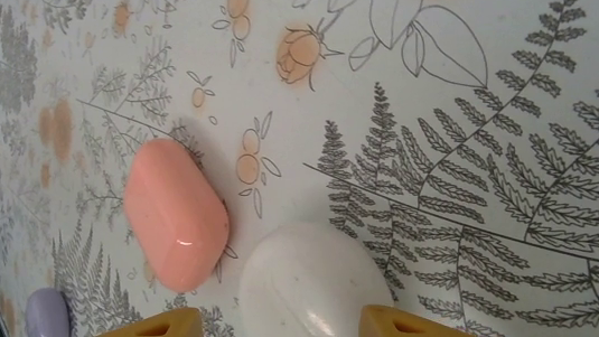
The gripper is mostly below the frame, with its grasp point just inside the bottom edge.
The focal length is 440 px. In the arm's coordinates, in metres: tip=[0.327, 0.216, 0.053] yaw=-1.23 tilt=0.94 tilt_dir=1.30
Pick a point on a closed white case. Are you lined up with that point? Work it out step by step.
Closed white case: at (311, 310)
Where the gripper would land if lowered straight down: (338, 311)
Gap right in the image: about -0.008 m
Gap up in the image: about -0.001 m
Image right, in the arm's axes = (cos(yaw), sin(yaw)) = (cos(-1.23), sin(-1.23)) = (0.334, -0.942)
Image up, in the arm's axes = (-sin(yaw), cos(yaw)) = (0.942, 0.334)
Move = gap right * image right + gap up * image up = -0.008 * (0.334, -0.942) + (-0.001) * (0.942, 0.334) = (-0.004, 0.007) m
Target = tip + move = (0.327, 0.216) + (-0.004, 0.007) = (0.323, 0.223) m
Length of the move = sqrt((-0.004)^2 + 0.007^2) = 0.008 m
Lined up (within 0.02 m)? 0.008 < 0.02, so yes
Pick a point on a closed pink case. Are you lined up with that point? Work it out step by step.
Closed pink case: at (176, 215)
Where the gripper would land if lowered straight down: (338, 311)
Gap right in the image: about -0.073 m
Gap up in the image: about 0.018 m
Image right, in the arm's axes = (cos(yaw), sin(yaw)) = (cos(-1.23), sin(-1.23)) = (0.334, -0.942)
Image up, in the arm's axes = (-sin(yaw), cos(yaw)) = (0.942, 0.334)
Move = gap right * image right + gap up * image up = -0.073 * (0.334, -0.942) + 0.018 * (0.942, 0.334) = (-0.007, 0.075) m
Target = tip + move = (0.327, 0.216) + (-0.007, 0.075) = (0.320, 0.291) m
Length of the move = sqrt((-0.007)^2 + 0.075^2) = 0.075 m
Lined up (within 0.02 m)? 0.075 >= 0.02, so no
